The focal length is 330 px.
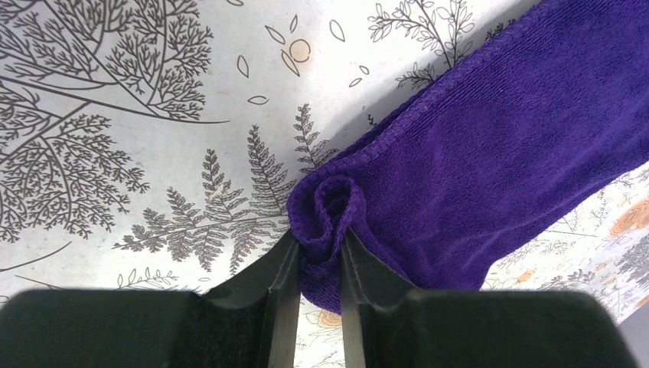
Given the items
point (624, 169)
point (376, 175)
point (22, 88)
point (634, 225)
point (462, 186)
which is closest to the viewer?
point (22, 88)

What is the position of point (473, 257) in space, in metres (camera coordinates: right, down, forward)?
(0.093, 0.045, 0.206)

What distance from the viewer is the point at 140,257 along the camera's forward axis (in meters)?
0.131

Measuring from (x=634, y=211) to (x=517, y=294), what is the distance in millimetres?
375

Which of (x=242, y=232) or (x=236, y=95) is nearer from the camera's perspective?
(x=236, y=95)

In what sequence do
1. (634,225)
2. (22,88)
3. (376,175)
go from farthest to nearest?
(634,225) > (376,175) > (22,88)

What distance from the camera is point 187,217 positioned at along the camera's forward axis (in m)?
0.129

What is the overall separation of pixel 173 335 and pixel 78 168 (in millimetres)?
99

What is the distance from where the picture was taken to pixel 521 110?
0.496ft

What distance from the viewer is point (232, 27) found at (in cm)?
9.7

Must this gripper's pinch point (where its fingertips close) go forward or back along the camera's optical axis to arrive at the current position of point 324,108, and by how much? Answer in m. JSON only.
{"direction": "back", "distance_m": 0.025}

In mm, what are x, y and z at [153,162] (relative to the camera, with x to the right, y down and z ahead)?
(-59, -8, 112)

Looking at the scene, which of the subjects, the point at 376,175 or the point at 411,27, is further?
the point at 376,175

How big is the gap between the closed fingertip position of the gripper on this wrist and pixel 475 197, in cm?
8.6

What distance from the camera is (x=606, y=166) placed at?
7.81 inches

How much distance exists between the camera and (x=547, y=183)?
0.614ft

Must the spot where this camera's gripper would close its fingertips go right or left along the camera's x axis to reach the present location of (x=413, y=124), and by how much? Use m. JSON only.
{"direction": "right", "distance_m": 0.038}

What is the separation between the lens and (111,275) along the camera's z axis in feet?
0.430

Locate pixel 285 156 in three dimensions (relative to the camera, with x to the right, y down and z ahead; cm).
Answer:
(-1.6, -1.2, 12.9)

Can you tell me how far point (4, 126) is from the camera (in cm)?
9.0

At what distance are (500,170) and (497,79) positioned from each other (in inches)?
2.00

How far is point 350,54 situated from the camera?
0.115 metres

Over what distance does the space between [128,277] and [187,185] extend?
5.0cm

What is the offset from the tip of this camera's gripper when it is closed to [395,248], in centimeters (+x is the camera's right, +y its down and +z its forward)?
(3.8, 1.2, 2.1)

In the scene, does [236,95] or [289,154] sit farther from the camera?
[289,154]

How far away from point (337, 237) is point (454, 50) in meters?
0.087

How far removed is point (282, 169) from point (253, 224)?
2.9 cm
